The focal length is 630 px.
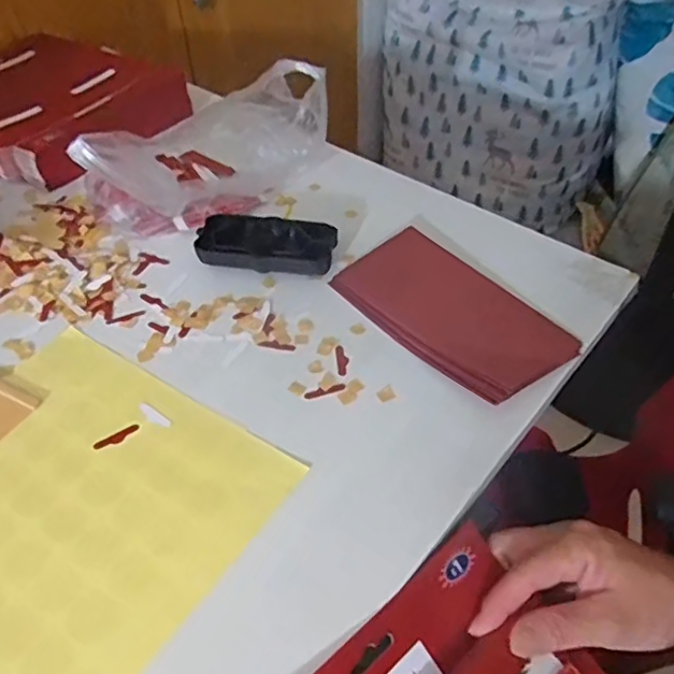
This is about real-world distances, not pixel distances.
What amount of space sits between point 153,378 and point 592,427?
843 millimetres

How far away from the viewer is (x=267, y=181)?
622mm

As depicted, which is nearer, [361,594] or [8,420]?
[361,594]

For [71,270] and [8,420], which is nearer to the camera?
[8,420]

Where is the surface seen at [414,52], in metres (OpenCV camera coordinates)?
(0.165, -0.606, 1.337)

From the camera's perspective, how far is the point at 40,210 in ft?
1.909

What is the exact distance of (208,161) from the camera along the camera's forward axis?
64.7 centimetres

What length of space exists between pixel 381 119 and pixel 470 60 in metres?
0.260

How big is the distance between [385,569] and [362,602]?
2.2 cm

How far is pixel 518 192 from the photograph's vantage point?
1398 mm

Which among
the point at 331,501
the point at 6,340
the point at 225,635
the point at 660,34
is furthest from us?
the point at 660,34

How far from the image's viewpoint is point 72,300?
19.53 inches

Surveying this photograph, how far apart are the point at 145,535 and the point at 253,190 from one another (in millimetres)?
373

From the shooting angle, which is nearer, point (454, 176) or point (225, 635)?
point (225, 635)

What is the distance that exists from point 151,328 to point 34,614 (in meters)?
0.211

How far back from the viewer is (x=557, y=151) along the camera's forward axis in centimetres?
132.1

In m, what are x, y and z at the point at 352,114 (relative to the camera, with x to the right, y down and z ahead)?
(0.035, -0.505, 1.430)

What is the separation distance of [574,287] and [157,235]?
1.166 ft

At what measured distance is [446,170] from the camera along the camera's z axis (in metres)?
1.437

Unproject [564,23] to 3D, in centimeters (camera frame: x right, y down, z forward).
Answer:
(41.1, -56.6, 112.3)

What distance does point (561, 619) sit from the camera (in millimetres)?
326

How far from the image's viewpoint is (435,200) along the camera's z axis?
600 millimetres

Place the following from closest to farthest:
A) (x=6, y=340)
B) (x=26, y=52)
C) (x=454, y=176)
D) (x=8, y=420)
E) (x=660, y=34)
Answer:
(x=8, y=420) < (x=6, y=340) < (x=26, y=52) < (x=660, y=34) < (x=454, y=176)
